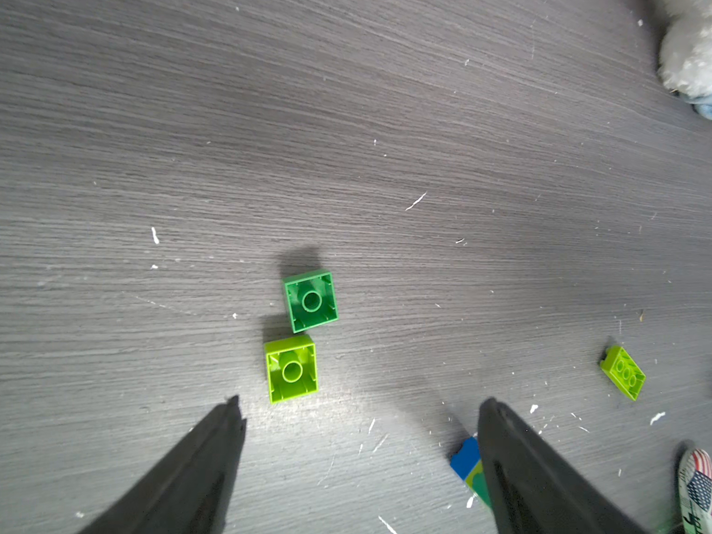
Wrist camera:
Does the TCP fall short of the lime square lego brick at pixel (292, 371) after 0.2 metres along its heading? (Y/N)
N
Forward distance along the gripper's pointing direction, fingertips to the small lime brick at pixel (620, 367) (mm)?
The small lime brick at pixel (620, 367): 193 millimetres.
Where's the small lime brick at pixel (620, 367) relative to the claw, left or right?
That's right.
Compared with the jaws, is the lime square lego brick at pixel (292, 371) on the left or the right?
My answer: left.
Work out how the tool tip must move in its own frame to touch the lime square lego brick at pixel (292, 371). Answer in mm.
Go 41 millimetres to the left, 76 millimetres down and 88 millimetres forward.
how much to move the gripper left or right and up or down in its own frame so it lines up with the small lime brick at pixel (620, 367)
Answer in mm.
The sideways and vertical offset from the gripper's axis to the small lime brick at pixel (620, 367) is 301 millimetres to the right and 186 millimetres down.
